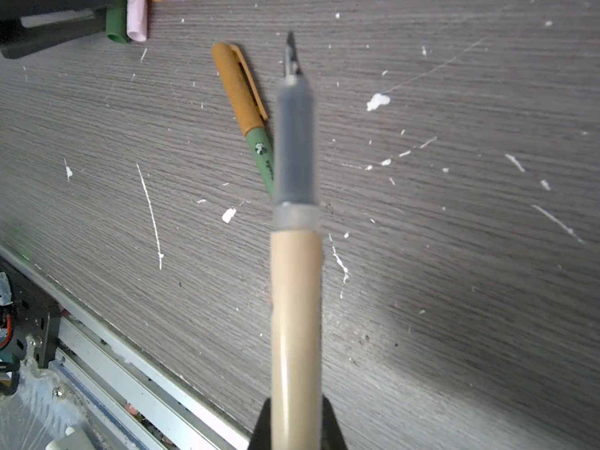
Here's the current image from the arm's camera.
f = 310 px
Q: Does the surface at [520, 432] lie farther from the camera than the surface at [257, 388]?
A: nope
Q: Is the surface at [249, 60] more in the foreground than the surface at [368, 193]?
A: nope
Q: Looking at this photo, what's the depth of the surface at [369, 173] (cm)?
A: 15.3 cm
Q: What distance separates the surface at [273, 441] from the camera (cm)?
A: 6.0 cm
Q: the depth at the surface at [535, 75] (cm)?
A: 12.4 cm
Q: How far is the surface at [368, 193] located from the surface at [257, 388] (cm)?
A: 12.7 cm
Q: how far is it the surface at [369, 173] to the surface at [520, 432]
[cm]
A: 12.2 cm
